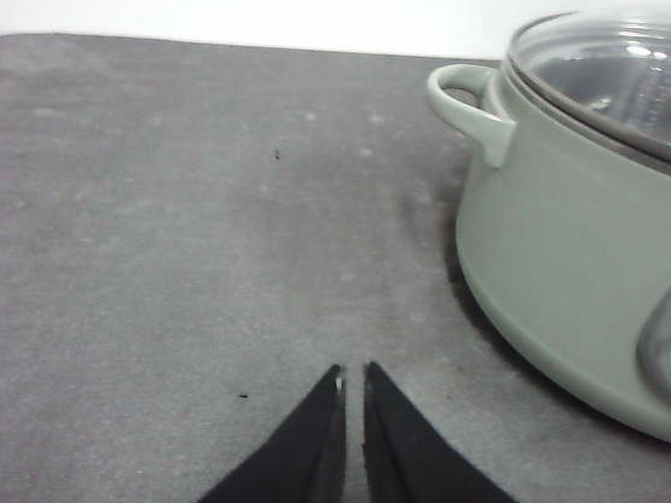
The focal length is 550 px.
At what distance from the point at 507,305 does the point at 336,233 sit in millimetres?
147

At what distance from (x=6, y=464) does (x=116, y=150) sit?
28.5 centimetres

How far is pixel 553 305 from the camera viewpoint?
9.53 inches

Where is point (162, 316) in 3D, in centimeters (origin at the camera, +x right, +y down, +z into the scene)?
(-9.5, 3.6, 31.0)

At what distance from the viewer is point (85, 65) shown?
0.602 m

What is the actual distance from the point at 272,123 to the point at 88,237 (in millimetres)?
217

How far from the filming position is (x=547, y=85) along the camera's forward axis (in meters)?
0.231

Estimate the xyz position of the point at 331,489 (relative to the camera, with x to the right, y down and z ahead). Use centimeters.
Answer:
(-0.1, 3.8, 8.9)

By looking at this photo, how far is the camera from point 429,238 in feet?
1.261

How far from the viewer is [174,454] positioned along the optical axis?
244 millimetres

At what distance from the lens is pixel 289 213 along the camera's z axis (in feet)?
1.313

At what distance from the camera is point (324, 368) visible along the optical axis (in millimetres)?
286

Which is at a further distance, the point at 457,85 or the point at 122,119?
the point at 122,119

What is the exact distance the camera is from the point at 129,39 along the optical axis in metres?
0.683

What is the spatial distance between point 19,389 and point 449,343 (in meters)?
0.215

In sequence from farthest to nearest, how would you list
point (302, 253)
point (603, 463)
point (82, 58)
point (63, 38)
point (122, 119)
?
point (63, 38)
point (82, 58)
point (122, 119)
point (302, 253)
point (603, 463)

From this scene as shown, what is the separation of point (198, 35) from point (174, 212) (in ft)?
1.261

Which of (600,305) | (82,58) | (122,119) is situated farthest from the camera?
(82,58)

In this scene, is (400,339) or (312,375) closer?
(312,375)

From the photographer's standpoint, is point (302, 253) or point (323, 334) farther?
point (302, 253)

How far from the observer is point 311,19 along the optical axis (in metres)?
0.684

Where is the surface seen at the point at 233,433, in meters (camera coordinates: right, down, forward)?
(-0.046, 0.083, 0.254)
